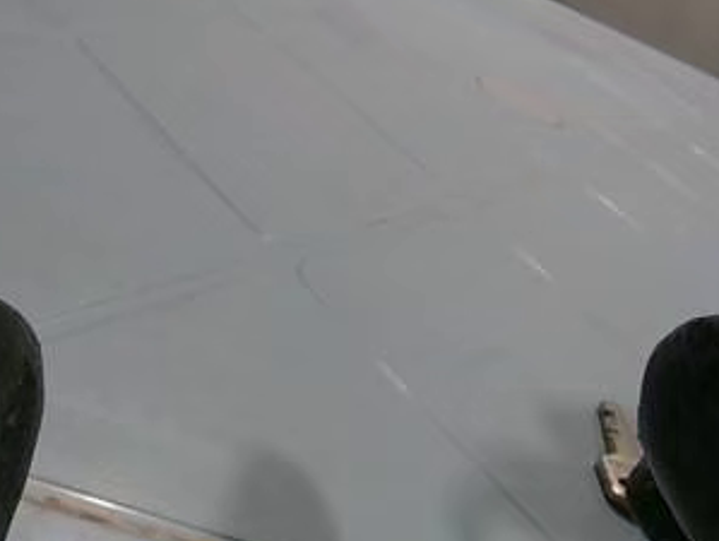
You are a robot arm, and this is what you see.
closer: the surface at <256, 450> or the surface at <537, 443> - the surface at <256, 450>
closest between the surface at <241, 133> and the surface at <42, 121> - the surface at <42, 121>
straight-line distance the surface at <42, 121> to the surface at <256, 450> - 0.113 m
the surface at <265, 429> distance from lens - 0.181 m
